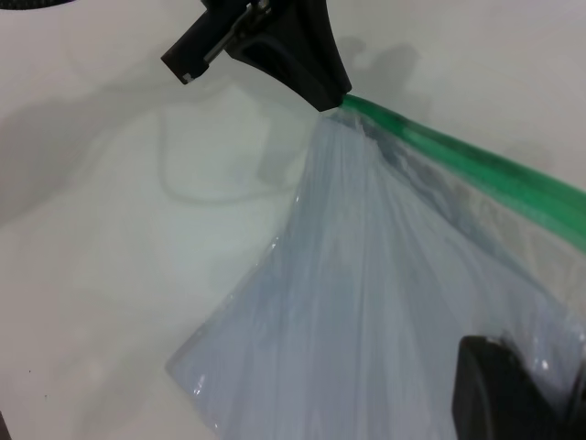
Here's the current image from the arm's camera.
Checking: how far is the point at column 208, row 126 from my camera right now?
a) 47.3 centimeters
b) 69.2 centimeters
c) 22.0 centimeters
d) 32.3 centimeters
a)
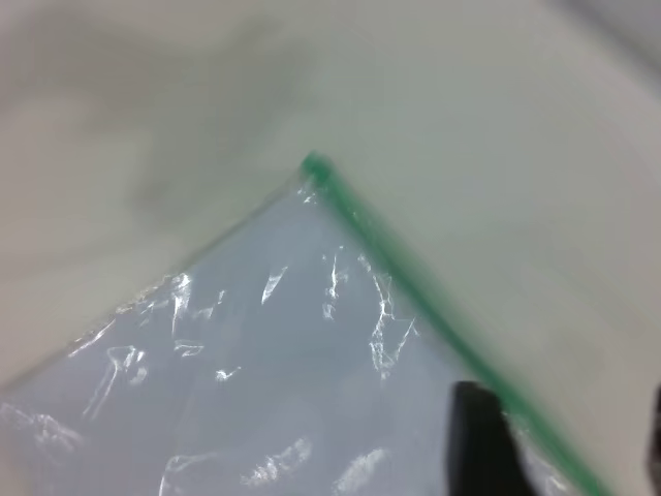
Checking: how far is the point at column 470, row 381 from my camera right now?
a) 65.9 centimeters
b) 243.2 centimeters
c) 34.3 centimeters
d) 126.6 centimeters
c)
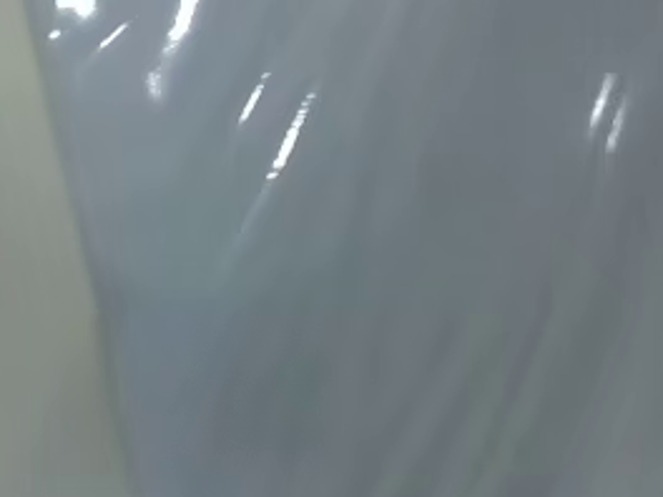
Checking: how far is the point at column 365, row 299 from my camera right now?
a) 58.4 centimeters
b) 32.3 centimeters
b)
